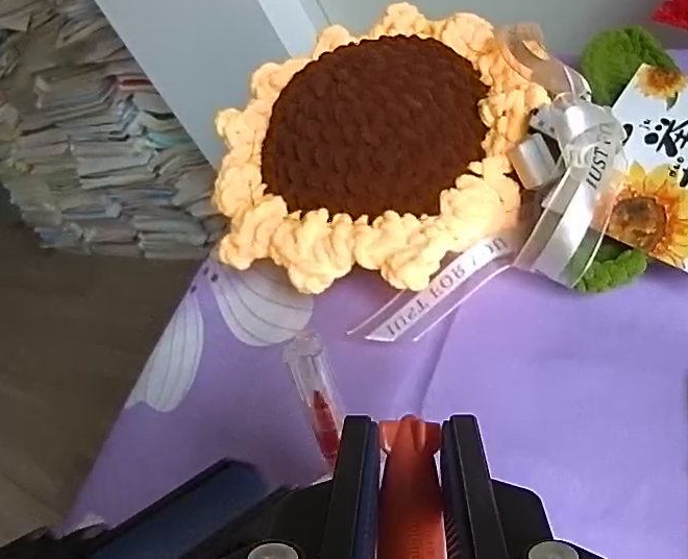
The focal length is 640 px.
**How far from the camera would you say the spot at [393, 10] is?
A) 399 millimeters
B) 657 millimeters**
A)

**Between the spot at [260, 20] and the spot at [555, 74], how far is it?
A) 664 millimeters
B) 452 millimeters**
B)

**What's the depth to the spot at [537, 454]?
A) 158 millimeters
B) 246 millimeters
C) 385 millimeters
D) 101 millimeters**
B)

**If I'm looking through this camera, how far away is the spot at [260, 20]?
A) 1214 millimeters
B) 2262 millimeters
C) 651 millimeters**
C)

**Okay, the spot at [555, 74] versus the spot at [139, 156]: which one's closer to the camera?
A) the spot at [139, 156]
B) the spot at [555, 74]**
B)

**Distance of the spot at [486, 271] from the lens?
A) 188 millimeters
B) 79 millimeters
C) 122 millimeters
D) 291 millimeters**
D)

